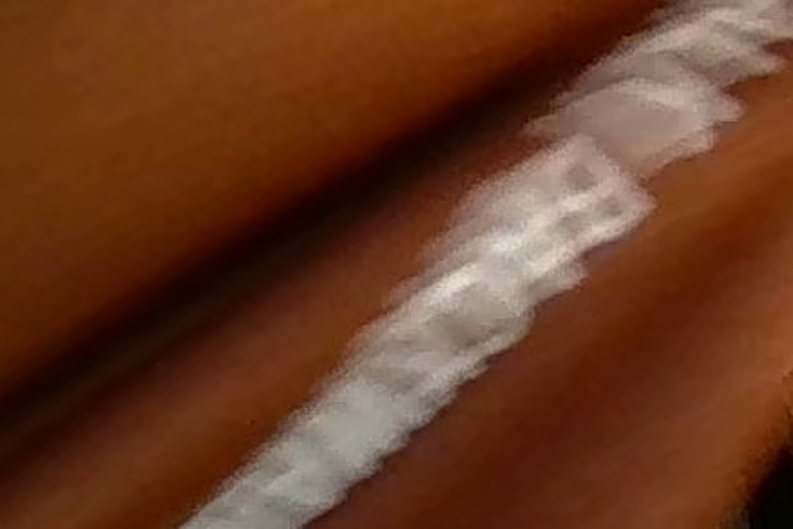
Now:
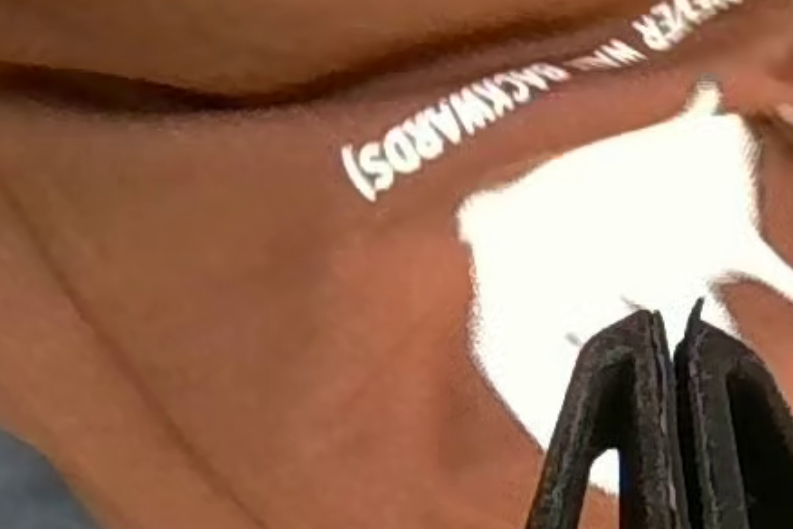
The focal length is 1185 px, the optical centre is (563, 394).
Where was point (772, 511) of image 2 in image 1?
on the gripper
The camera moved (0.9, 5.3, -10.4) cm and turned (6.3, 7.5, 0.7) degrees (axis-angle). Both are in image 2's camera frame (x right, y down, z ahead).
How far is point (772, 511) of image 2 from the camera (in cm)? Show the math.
In image 1: it moves with the camera, so can't triangulate
Estimated depth ≈ 10.6 cm
